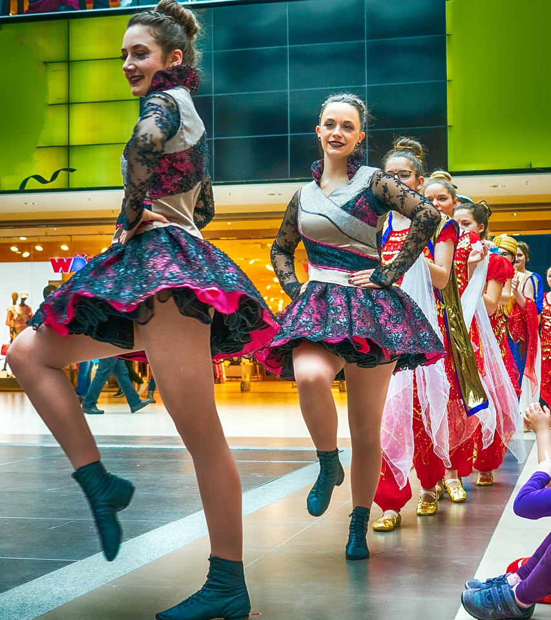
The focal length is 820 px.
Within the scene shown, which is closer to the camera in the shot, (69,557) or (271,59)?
(69,557)

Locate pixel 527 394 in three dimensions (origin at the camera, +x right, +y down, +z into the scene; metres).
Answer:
(2.81, 0.95, 9.19)

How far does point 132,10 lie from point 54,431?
15.0 m

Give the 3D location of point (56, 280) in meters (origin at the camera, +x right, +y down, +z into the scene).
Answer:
(-4.55, -0.61, 17.09)

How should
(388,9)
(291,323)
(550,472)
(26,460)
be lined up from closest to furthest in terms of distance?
(550,472) → (291,323) → (26,460) → (388,9)

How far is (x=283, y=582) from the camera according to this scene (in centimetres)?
259

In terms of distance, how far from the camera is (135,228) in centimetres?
215

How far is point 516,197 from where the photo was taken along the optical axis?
16906mm

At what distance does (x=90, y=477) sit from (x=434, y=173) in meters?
3.10

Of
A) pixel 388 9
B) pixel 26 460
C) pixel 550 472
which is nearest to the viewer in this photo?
pixel 550 472

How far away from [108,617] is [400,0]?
14831 mm

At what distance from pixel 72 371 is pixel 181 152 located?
13.6 metres

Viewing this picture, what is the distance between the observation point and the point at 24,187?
16.5 metres

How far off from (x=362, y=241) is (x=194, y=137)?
3.18 feet

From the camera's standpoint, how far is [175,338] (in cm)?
211

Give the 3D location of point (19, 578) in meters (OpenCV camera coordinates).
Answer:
(-0.83, 0.87, 2.66)

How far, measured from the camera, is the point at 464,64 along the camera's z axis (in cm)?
1480

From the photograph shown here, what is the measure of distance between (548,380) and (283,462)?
180 cm

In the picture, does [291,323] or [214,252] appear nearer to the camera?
[214,252]

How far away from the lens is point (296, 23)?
1566 cm

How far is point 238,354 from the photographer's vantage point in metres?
2.43

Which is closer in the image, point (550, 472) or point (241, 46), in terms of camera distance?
point (550, 472)

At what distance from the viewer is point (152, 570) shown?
274cm
